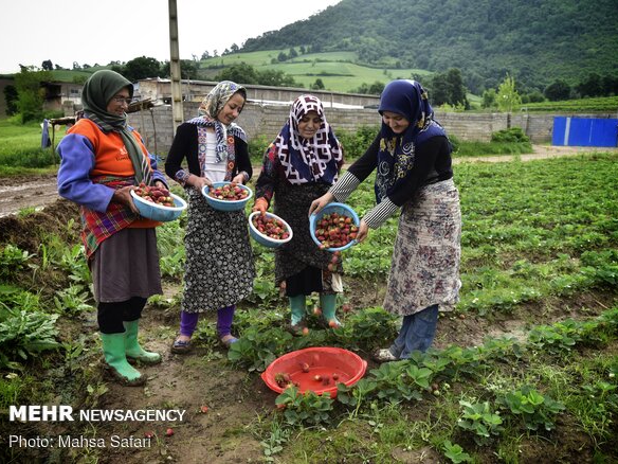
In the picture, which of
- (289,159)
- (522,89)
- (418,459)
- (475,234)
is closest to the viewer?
(418,459)

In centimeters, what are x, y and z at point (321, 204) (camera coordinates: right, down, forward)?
(9, -19, 319)

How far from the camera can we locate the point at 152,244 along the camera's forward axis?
9.84ft

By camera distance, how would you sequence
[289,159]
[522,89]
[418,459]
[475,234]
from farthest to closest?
[522,89] → [475,234] → [289,159] → [418,459]

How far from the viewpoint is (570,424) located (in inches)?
97.5

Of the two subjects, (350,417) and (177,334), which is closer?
(350,417)

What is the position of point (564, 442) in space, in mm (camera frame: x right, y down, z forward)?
(1369, 1125, 2373)

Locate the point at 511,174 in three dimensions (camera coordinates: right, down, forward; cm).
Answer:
(571, -163, 1250)

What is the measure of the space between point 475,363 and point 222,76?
48.9 metres

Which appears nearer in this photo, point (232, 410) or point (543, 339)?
point (232, 410)

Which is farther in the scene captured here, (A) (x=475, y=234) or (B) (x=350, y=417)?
(A) (x=475, y=234)

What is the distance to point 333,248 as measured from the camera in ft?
9.77

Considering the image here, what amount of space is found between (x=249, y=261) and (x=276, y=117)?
14076 mm

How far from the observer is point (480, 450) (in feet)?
7.60

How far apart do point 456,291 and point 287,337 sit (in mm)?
1213

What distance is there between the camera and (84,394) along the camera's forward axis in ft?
9.52

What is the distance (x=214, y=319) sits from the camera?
4.02 m

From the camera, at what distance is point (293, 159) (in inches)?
130

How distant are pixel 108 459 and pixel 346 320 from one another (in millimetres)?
2145

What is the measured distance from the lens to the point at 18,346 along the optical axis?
3.12m

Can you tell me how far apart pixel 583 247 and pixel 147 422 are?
5709 millimetres

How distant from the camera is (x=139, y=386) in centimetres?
298

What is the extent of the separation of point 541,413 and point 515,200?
694 centimetres
